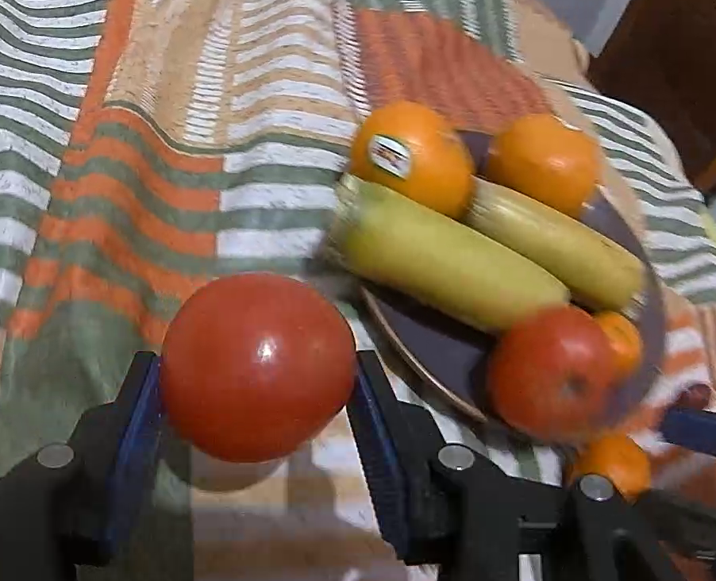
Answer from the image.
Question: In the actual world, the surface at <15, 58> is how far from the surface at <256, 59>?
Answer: Approx. 0.153 m.

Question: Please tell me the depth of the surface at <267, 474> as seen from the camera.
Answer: Approx. 0.158 m.

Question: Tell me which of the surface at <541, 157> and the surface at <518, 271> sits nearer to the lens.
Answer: The surface at <518, 271>.

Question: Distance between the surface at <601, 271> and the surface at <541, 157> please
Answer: Approx. 0.065 m.

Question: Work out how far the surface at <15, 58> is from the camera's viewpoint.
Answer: Approx. 0.215 m.

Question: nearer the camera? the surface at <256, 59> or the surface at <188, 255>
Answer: The surface at <188, 255>.

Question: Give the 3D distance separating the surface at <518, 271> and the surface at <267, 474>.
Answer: Approx. 0.125 m.

